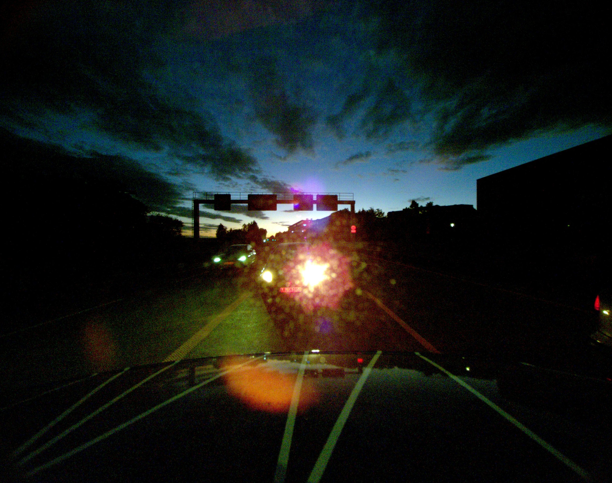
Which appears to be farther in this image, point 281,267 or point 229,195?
point 229,195

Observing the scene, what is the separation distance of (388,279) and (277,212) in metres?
23.7

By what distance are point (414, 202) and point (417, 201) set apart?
1.13 meters

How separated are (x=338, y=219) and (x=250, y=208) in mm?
51673

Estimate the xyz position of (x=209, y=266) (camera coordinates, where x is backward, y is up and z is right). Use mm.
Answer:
(-15718, -1673, -7178)

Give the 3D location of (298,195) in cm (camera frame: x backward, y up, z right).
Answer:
(-3017, 682, -124)

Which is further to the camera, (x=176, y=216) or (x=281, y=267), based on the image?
(x=176, y=216)

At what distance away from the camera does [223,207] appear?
98.0ft

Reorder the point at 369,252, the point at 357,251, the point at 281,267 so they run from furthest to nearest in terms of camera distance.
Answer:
the point at 357,251, the point at 369,252, the point at 281,267

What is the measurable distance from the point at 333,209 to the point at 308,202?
3813mm

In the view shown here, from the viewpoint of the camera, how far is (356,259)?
53.4 feet

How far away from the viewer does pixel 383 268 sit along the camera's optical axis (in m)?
11.5

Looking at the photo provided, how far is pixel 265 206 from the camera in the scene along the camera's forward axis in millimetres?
30107

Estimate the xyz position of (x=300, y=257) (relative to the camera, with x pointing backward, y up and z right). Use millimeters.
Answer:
(-6816, -431, -202)

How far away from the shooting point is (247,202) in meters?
29.0

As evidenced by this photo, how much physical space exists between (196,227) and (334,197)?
19.2 m

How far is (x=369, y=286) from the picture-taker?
7.37 meters

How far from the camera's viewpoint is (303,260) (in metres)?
6.85

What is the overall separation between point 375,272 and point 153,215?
995 inches

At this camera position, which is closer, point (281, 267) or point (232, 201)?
point (281, 267)

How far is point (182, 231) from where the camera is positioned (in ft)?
96.2

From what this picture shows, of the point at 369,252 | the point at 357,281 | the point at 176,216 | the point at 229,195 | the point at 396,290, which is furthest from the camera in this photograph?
the point at 229,195

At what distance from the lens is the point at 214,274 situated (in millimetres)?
11573
